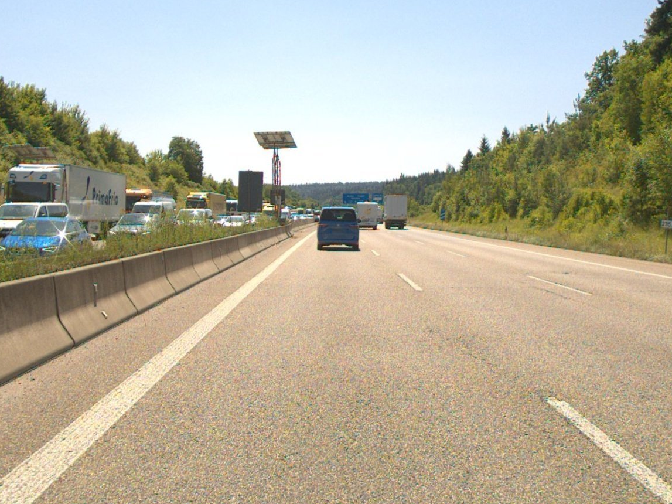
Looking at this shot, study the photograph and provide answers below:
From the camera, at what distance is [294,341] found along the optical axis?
1132cm

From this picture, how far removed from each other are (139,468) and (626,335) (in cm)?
819

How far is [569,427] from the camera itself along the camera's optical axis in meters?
6.87

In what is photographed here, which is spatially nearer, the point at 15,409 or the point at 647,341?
the point at 15,409

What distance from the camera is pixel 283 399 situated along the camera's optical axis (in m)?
7.76

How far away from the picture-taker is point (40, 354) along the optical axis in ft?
31.1

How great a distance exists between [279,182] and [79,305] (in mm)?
56566

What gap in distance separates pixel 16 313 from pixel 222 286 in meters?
10.2

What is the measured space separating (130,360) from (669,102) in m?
70.7

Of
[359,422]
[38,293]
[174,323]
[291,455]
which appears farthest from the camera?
[174,323]

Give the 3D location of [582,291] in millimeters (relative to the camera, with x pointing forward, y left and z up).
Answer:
(19212, -5021, -770)

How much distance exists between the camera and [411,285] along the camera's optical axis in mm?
20160

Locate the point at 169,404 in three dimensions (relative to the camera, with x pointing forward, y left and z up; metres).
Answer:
(7.67, 1.33, -1.17)

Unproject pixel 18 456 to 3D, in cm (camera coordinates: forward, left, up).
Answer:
(592, 196, -120)

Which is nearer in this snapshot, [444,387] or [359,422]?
[359,422]

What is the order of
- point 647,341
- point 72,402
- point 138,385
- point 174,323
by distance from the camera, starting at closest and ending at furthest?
1. point 72,402
2. point 138,385
3. point 647,341
4. point 174,323

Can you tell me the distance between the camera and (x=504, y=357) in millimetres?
10268

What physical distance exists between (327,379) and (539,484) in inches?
138

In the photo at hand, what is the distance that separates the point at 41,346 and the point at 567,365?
535 cm

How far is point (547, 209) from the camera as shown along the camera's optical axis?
253 feet

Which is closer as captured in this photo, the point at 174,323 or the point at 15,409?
the point at 15,409

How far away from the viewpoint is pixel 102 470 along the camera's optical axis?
5.63 meters

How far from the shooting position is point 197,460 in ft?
19.5
